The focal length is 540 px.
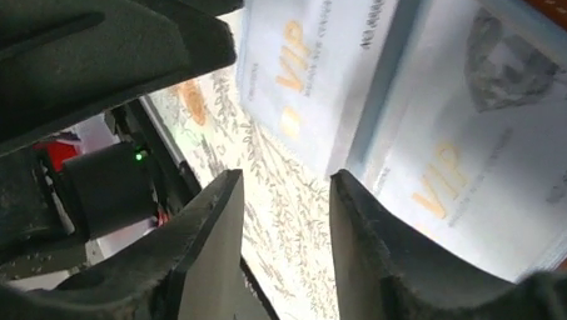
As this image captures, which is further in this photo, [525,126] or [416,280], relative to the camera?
[525,126]

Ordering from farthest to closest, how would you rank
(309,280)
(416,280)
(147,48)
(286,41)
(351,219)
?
(309,280), (286,41), (147,48), (351,219), (416,280)

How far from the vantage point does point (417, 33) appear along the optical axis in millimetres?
137

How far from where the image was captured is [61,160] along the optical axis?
39.5 centimetres

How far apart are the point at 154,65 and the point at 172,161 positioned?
25.2cm

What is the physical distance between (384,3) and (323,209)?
111 mm

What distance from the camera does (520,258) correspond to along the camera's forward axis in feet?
0.426

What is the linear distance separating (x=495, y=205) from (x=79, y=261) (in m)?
0.316

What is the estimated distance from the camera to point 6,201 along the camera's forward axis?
13.28 inches

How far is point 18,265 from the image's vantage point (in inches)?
13.29

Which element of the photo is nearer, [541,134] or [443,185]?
[541,134]

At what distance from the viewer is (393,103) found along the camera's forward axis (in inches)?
6.02

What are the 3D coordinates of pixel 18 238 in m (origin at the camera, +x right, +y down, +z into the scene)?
(-0.160, 0.046, 0.330)

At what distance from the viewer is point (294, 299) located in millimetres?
287

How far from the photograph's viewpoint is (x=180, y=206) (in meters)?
0.384

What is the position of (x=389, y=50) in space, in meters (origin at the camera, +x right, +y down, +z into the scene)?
(0.029, -0.030, 0.146)

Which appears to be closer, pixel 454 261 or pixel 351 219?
pixel 454 261

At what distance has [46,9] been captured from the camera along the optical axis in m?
0.134

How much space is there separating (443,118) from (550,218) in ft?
0.114

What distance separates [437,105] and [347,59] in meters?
0.031

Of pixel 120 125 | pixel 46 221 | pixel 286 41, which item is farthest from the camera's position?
pixel 120 125

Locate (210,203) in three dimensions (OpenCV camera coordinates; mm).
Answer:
(-15, 9, 115)

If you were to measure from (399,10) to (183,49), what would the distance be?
58 millimetres
